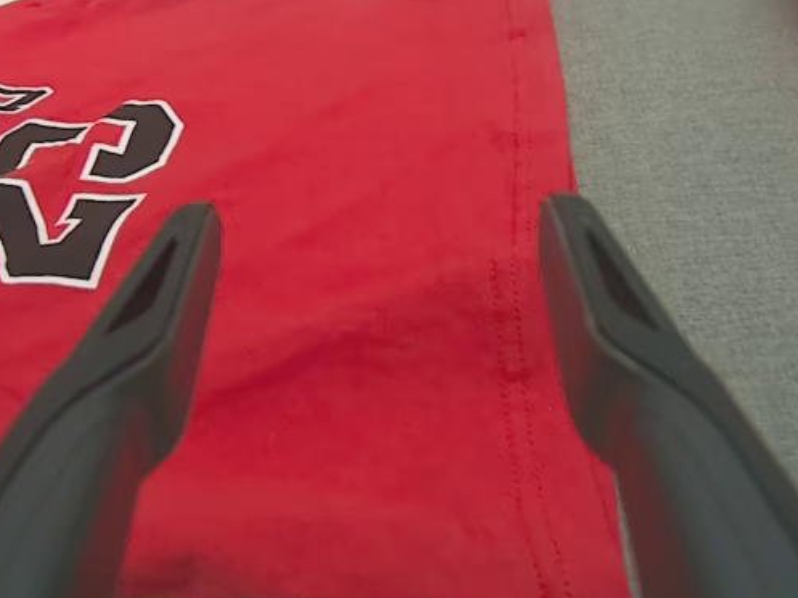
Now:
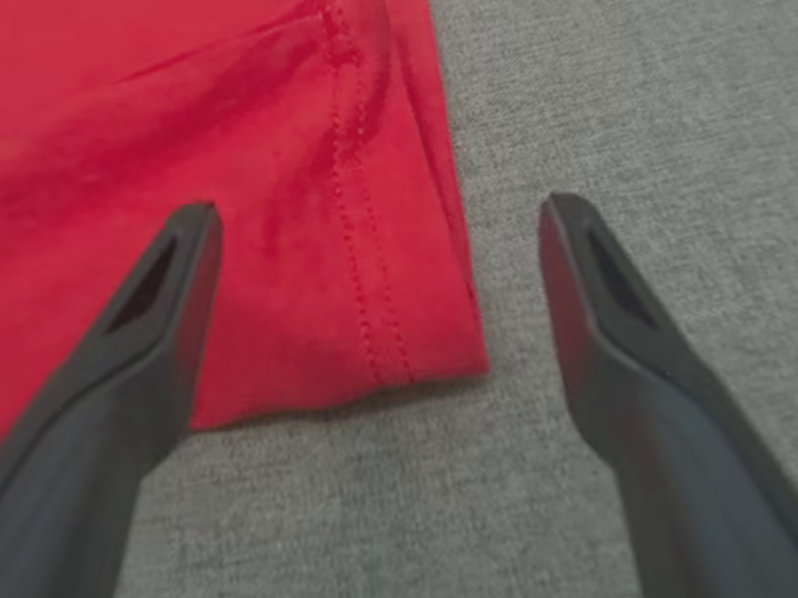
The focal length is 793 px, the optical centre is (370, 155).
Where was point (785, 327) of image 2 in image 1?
out of view
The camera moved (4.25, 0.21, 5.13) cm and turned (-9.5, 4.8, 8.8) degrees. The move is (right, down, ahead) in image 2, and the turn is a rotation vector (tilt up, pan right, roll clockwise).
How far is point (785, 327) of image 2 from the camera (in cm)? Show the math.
In image 1: out of view, so can't triangulate
Estimated depth: about 13.2 cm
